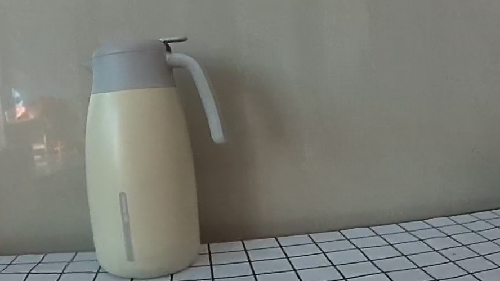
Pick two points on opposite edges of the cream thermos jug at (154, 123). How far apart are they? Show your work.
Physical size ≈ 27.3 cm
Opposite edges: (154, 40), (154, 277)
Size in pixels = 277 - 40 = 237 px
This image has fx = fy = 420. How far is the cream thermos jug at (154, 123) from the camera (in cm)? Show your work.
Depth = focal length × physical size / size in pixels = 420 × 27.3 / 237 = 48.4 cm
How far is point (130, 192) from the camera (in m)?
0.455
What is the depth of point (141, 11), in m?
0.555
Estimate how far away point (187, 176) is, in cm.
49.7
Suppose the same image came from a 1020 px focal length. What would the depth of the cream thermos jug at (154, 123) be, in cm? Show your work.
Depth = focal length × physical size / size in pixels = 1020 × 27.3 / 237 = 117.5 cm
